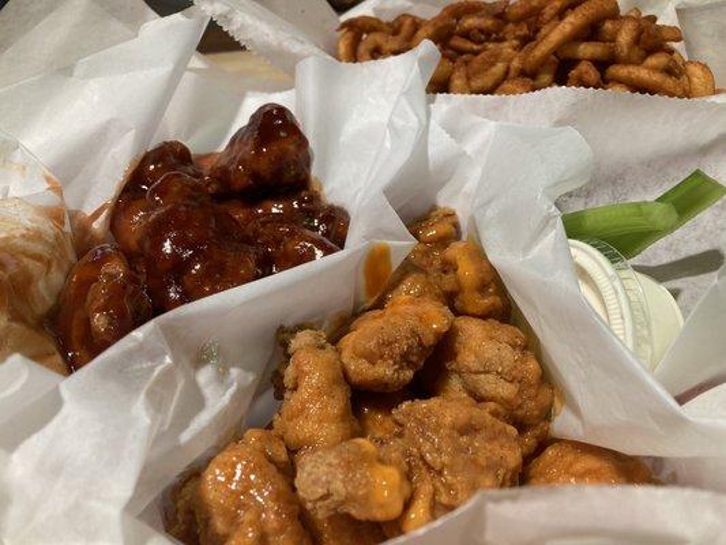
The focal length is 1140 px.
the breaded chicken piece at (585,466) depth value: 44.8 cm
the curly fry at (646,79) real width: 1.1 cm
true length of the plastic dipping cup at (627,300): 6.2 cm
